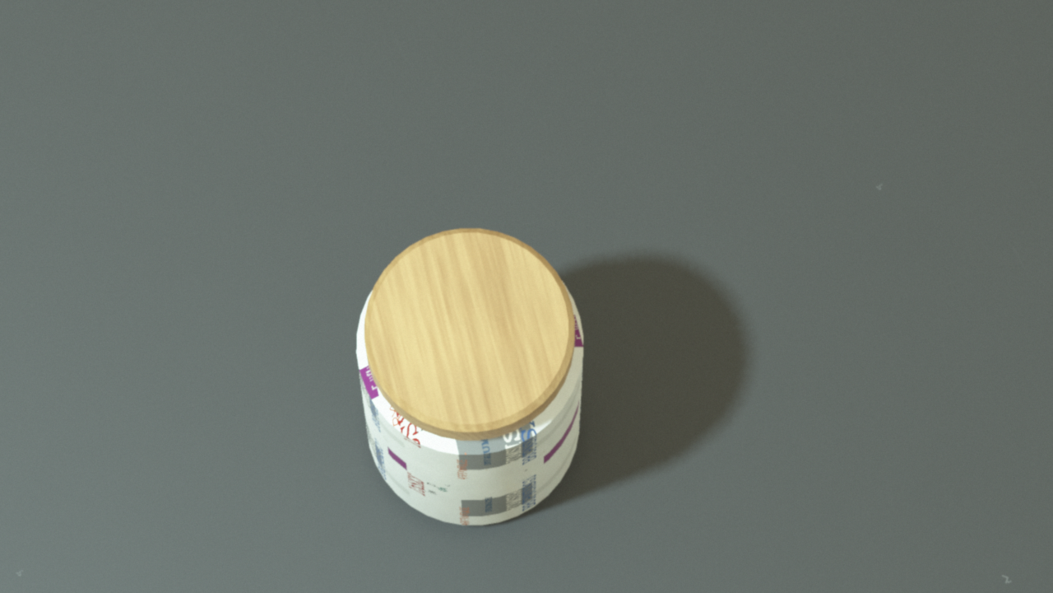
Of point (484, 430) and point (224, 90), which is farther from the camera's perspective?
point (224, 90)

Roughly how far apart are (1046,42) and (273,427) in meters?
0.298

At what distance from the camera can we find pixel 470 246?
1439 millimetres

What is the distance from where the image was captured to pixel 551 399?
1.436 meters

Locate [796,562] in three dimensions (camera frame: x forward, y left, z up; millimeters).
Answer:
(1541, -90, -89)

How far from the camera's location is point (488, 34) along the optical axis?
5.218 feet

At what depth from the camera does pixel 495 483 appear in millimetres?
1484

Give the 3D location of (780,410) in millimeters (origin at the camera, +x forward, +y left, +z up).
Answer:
(1555, -86, -38)

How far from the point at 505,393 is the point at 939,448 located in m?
0.193

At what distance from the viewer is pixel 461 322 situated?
4.700 ft

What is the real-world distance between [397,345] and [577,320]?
60mm

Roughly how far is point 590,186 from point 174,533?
0.185m

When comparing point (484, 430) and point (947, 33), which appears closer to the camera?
point (484, 430)

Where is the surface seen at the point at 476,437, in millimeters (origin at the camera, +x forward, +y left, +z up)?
(1432, 15, -44)

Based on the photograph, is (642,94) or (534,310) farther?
(642,94)

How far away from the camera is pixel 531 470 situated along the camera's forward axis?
4.877 ft

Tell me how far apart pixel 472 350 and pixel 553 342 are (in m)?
0.025

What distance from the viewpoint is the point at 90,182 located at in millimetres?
1576

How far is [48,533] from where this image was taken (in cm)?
154.3

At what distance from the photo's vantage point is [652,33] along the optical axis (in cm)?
159.1

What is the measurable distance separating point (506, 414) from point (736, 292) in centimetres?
16.5
